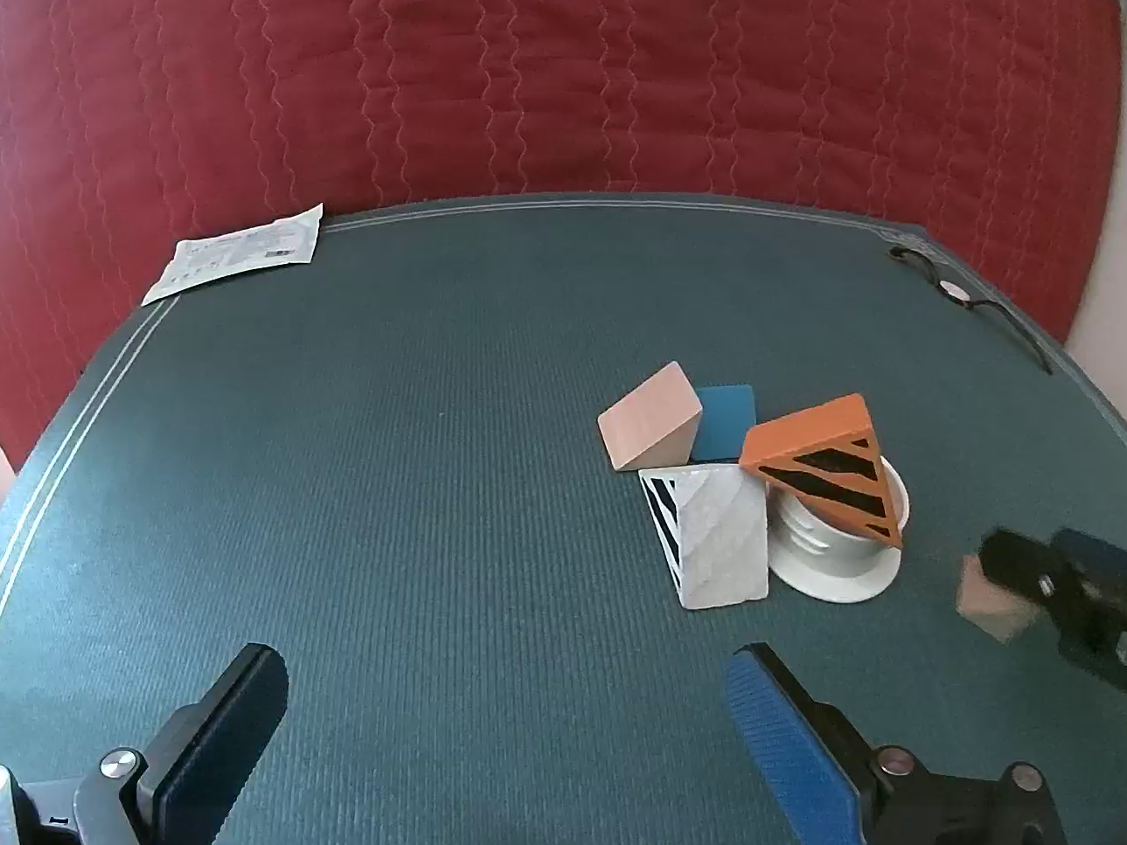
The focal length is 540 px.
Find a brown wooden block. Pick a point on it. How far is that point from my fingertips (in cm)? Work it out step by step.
Where the fingertips would meet: pixel (509, 633), depth ≈ 13.1 cm
Brown wooden block: pixel (650, 426), depth ≈ 18.5 cm
Forward = object depth − fingertip depth = 18.5 − 13.1 = 5.4 cm
Right of the fingertips ≈ 4.9 cm
Down from the fingertips ≈ -5.8 cm
Straight-line distance = √(forward² + right² + down²) = √(5.4² + 4.9² + (-5.8)²) = 9.3 cm
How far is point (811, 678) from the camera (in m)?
0.133
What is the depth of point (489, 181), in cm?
40.4
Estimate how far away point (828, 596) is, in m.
0.149
